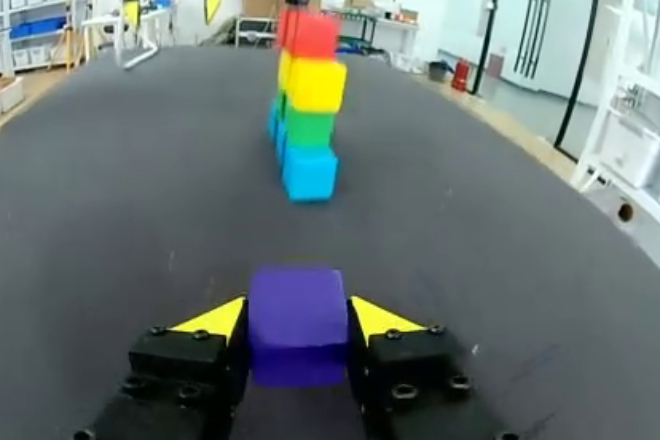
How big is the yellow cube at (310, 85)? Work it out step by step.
Actual size ≈ 3.5 cm
Edges: (289, 84), (343, 88)
Size in the image = √((343 - 289)² + (88 - 84)²) = 54 px
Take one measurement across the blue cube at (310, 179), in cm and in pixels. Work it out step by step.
Actual size ≈ 3.6 cm
Edges: (310, 149), (310, 201)
Size in the image = 201 - 149 = 52 px
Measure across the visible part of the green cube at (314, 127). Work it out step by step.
Actual size ≈ 3.1 cm
Edges: (286, 127), (332, 127)
Size in the image = 332 - 286 = 46 px
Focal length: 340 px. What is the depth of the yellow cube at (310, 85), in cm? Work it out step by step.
Distance = focal length × actual size / size in the image = 340 × 3.5 / 54 = 22.0 cm
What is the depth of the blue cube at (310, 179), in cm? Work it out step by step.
Distance = focal length × actual size / size in the image = 340 × 3.6 / 52 = 23.5 cm
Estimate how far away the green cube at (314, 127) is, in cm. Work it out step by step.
Distance = focal length × actual size / size in the image = 340 × 3.1 / 46 = 22.9 cm
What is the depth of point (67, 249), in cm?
15.7
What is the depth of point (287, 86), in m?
0.238
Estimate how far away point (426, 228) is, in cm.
22.2
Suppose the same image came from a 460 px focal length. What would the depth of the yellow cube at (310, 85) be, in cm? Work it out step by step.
Distance = focal length × actual size / size in the image = 460 × 3.5 / 54 = 29.8 cm
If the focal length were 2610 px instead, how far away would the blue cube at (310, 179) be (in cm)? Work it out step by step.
Distance = focal length × actual size / size in the image = 2610 × 3.6 / 52 = 180.7 cm
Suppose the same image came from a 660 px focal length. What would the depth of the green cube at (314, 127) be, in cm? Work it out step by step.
Distance = focal length × actual size / size in the image = 660 × 3.1 / 46 = 44.5 cm
